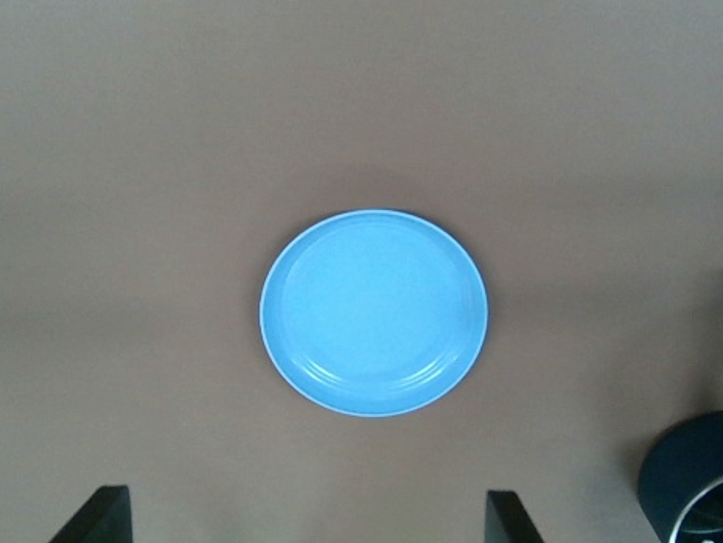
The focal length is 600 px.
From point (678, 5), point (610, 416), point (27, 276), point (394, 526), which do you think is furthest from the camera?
point (394, 526)

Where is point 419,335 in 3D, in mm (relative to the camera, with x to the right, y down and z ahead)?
(52, 58, 545)

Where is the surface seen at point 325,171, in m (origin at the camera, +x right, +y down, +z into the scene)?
(-0.030, -0.083, 0.504)

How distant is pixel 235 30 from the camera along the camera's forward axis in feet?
1.53

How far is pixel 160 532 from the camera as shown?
63.4cm

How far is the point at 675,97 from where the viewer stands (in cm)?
48.1

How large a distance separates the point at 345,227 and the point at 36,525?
1.554 feet

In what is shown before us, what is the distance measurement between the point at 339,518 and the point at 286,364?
19.6 centimetres

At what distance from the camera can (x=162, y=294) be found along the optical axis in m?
0.54

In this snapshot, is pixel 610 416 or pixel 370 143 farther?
pixel 610 416

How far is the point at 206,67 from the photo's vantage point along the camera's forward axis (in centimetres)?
47.7

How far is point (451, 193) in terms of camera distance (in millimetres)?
509

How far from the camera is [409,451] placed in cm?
59.7

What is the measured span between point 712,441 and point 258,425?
423 mm

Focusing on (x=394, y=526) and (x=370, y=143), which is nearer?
(x=370, y=143)

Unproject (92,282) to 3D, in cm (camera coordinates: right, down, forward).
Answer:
(-24.3, 1.0, 53.9)

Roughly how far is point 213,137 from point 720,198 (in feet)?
1.40

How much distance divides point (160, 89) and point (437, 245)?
0.850ft

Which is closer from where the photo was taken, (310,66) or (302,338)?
(310,66)

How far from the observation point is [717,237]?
519 mm

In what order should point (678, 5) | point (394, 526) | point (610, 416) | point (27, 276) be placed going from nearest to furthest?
1. point (678, 5)
2. point (27, 276)
3. point (610, 416)
4. point (394, 526)

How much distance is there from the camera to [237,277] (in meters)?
0.54

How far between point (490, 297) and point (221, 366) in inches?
10.15
